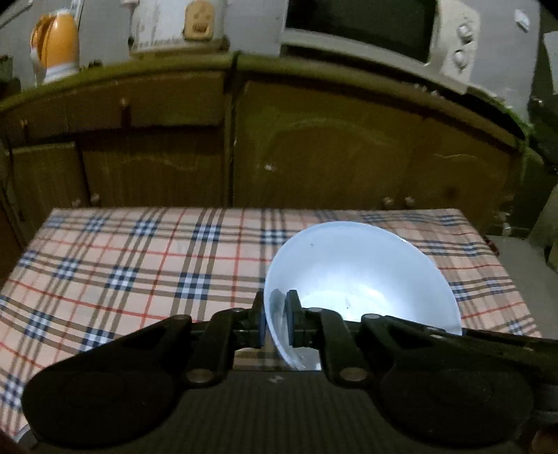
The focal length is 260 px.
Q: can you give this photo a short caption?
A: gripper over a plaid-covered kitchen table
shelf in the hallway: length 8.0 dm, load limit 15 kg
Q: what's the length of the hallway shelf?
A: 8.0 dm
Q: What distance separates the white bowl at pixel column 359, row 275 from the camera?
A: about 19.5 cm
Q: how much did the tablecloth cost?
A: can't tell from the photo
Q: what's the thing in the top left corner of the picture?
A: an orange and white kettle or jug
